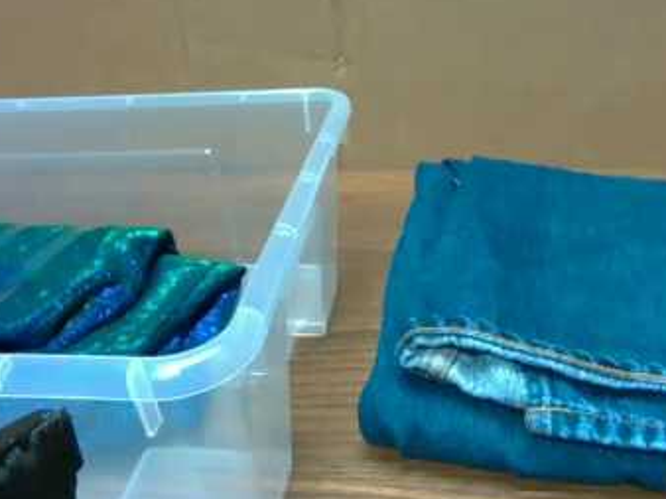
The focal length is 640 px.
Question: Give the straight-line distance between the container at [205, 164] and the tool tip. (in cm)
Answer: 37.5 cm

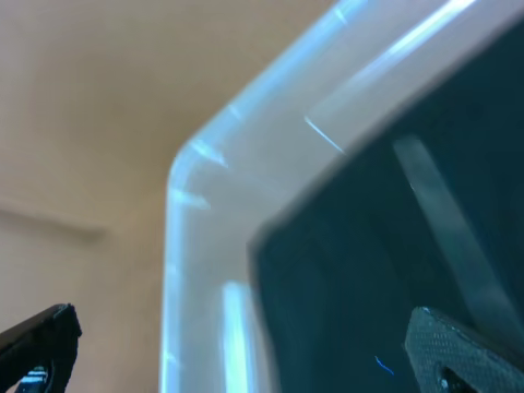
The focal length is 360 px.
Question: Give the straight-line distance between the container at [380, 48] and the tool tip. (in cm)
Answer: 16.5 cm

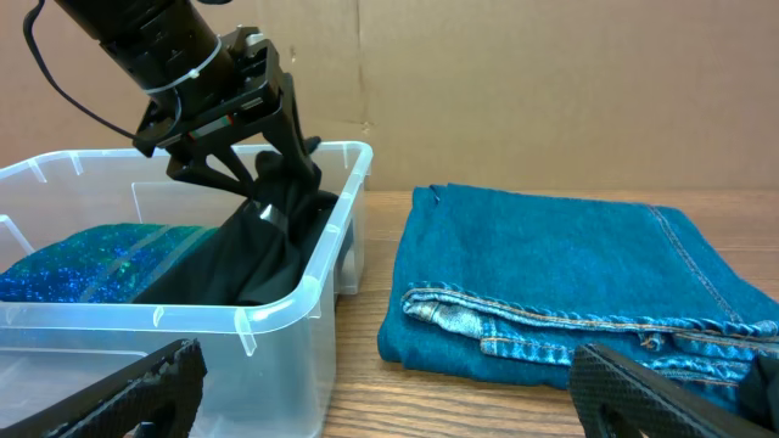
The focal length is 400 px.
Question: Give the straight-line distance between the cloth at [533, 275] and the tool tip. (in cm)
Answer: 27.6 cm

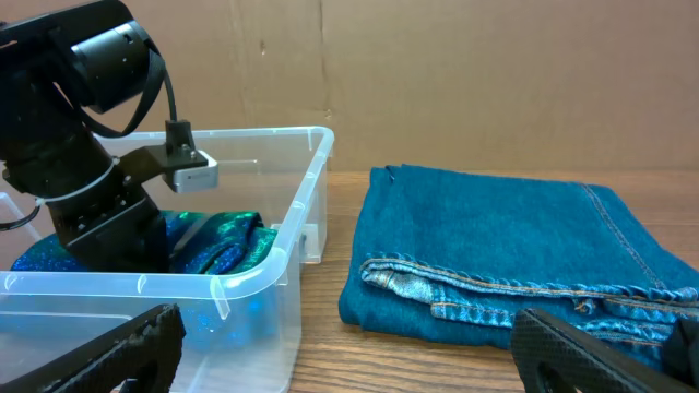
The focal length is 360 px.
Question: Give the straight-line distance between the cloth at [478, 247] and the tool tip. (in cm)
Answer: 27.6 cm

